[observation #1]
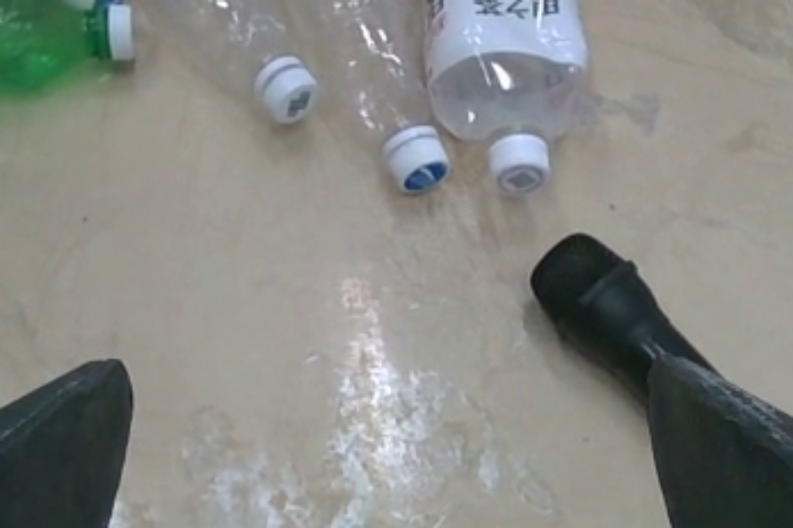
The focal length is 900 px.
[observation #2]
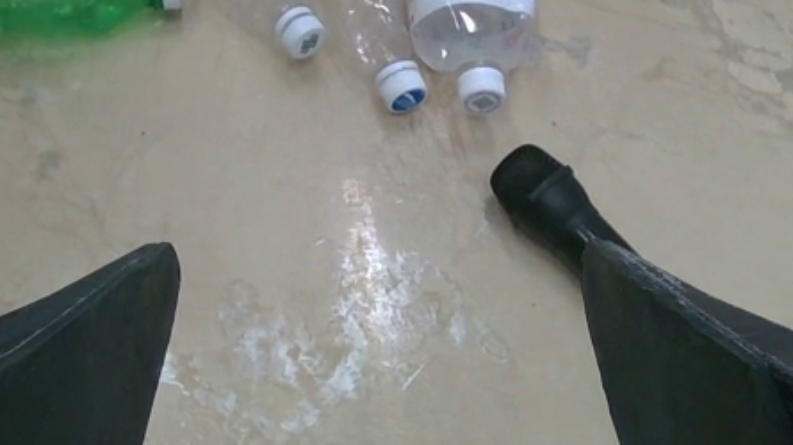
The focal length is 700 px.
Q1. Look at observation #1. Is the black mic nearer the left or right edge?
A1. right

